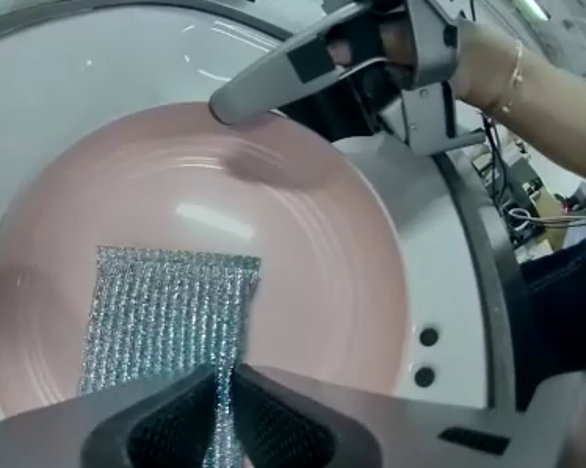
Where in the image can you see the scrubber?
[170,326]

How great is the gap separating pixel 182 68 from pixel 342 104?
153 millimetres

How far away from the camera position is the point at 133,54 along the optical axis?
0.151 meters

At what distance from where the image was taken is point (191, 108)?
0.438 feet

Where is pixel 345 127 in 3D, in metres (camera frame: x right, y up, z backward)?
(0.044, 0.084, -0.188)

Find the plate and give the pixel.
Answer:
[326, 276]

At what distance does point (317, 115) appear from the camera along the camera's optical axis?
178 millimetres

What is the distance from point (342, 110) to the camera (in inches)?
6.97

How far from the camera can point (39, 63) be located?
0.093 metres

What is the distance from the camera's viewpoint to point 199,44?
0.192 meters

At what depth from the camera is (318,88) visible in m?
0.123

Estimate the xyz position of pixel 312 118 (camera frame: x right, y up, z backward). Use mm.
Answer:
(18, 88, -179)

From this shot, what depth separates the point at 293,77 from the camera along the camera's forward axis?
0.390ft
